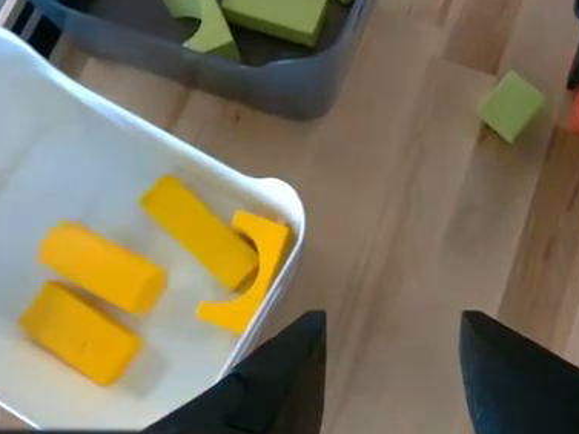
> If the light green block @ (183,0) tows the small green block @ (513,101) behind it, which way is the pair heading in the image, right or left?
Left
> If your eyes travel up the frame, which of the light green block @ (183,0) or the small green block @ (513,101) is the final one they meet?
The light green block
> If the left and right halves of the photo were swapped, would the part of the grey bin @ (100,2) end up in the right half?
Yes
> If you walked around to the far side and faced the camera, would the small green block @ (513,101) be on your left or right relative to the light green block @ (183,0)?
Left
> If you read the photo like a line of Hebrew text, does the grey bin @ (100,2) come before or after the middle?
After
